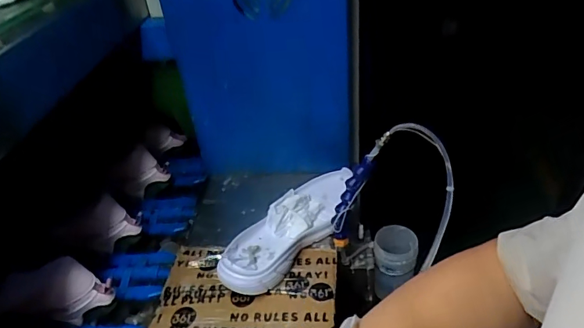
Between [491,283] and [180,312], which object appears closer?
[491,283]

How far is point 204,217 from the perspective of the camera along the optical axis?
0.79 m

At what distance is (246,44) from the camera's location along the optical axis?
776 mm

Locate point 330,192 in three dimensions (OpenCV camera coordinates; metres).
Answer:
(0.066, 0.049, 0.759)

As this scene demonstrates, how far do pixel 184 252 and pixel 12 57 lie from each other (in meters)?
0.43

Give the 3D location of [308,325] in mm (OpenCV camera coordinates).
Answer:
(22, 211, 574)

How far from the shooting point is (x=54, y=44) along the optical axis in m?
0.71

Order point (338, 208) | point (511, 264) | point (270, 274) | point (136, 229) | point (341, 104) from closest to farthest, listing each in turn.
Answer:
point (511, 264), point (270, 274), point (338, 208), point (136, 229), point (341, 104)

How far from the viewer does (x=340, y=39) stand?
89.9 cm

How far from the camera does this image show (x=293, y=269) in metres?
0.65

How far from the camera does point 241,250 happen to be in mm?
653

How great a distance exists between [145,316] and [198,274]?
159 millimetres

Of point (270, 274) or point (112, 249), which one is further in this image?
point (112, 249)

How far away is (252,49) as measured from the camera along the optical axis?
31.15 inches

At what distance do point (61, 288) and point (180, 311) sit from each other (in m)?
0.17

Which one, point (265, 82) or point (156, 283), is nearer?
point (156, 283)

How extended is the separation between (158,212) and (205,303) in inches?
12.41

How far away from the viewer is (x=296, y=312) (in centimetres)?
59.0

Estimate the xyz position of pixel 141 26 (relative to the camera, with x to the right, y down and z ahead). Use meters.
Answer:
(-0.242, -0.222, 0.711)

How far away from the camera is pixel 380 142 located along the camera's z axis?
622 mm

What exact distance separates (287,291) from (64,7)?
1.686 feet

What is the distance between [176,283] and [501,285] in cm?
45.6

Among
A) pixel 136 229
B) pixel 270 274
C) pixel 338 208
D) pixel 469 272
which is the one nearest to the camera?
pixel 469 272
